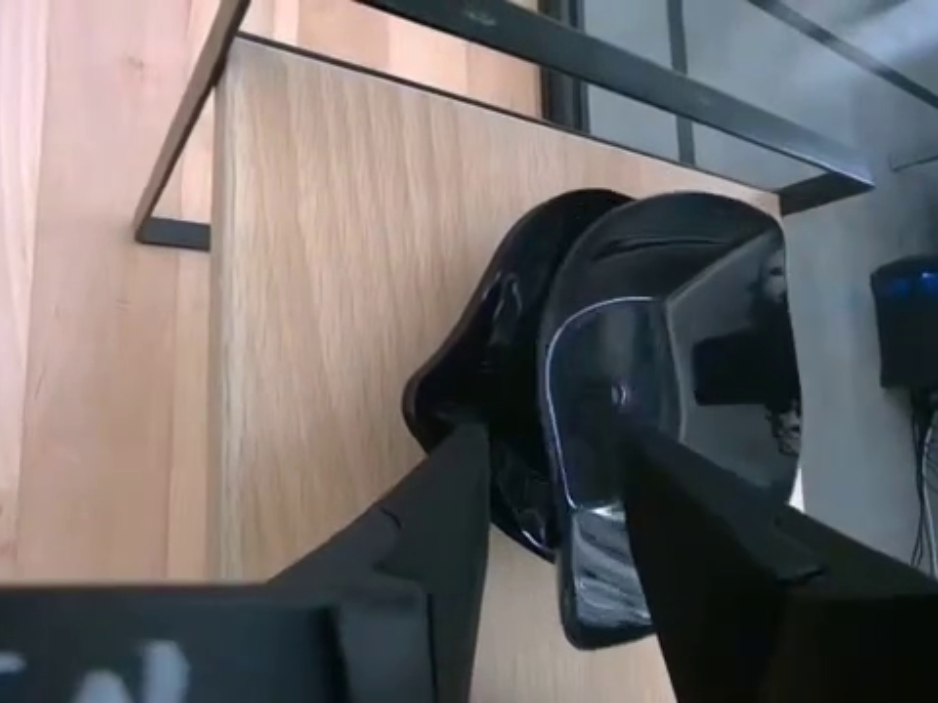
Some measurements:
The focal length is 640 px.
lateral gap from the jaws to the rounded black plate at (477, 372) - 0.5 inches left.
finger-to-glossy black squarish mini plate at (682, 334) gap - 1.7 inches.
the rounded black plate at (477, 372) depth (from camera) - 4.9 inches.
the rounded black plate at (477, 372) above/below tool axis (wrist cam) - 0.3 inches up.
